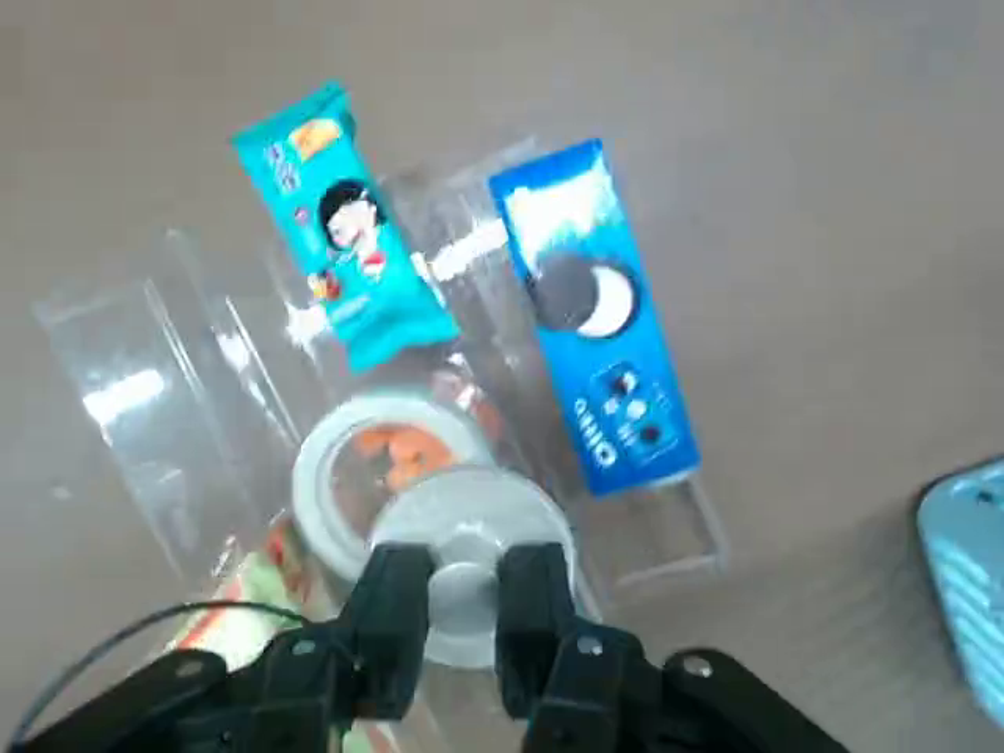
Operator: Horizontal direction for moving the blue Oreo box seen at 576,259 to the teal snack packet? (left/right)
Robot: left
Operator: With the gripper fingers opening to 1 in, is the blue Oreo box seen at 576,259 too wide to fit between them?
Robot: Yes.
